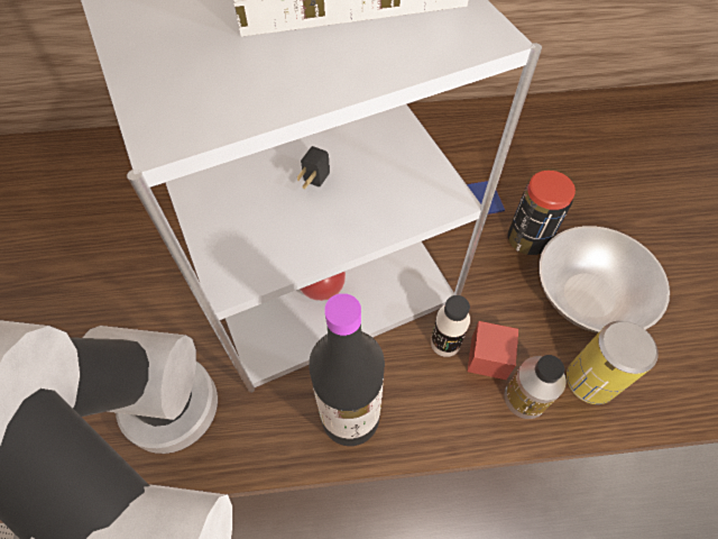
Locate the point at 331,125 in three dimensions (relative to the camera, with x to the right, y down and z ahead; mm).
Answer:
(-20, -106, 381)

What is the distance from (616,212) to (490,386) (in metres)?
0.382

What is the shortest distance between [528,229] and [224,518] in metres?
0.569

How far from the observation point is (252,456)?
0.653 m

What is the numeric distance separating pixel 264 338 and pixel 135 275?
23.8 centimetres

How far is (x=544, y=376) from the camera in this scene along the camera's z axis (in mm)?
589

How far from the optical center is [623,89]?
101.1 centimetres

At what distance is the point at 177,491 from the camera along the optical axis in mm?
350

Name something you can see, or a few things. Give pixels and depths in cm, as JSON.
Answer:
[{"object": "jar", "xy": [541, 211], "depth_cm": 71.8}, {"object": "can", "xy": [611, 362], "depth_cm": 59.0}, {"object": "bottle", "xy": [451, 326], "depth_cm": 65.0}]

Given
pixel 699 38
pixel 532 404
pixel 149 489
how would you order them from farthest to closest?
pixel 699 38
pixel 532 404
pixel 149 489

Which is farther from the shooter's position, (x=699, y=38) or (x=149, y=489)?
(x=699, y=38)

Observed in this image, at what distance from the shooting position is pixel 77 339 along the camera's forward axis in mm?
451

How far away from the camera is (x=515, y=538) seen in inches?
50.05

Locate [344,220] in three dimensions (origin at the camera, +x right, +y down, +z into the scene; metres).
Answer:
(-0.015, -0.054, 0.574)

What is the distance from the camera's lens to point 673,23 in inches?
35.71

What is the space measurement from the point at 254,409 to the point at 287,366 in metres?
0.070

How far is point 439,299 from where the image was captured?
753mm
